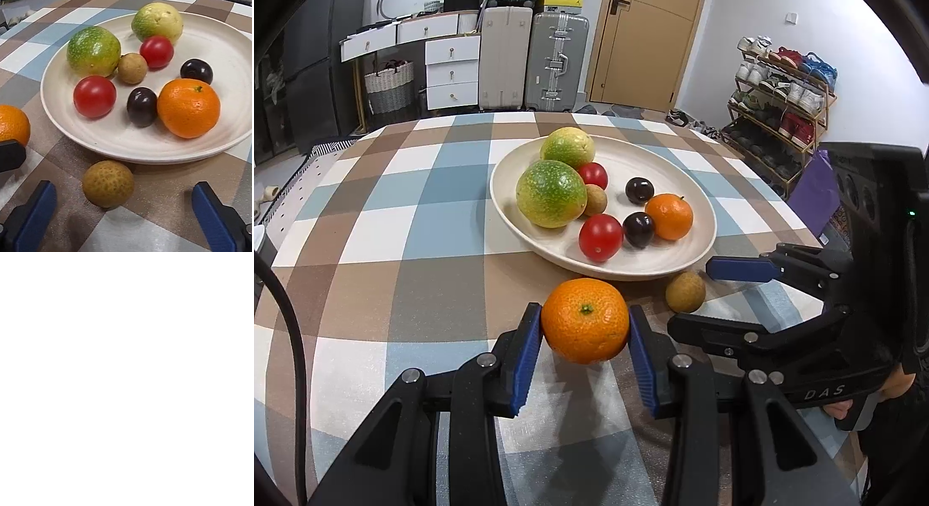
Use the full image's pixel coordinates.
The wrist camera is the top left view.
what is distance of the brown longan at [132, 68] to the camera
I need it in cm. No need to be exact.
18cm
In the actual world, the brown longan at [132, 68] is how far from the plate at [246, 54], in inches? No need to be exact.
5in
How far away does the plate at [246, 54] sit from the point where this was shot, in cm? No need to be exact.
19cm
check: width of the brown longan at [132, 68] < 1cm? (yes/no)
no
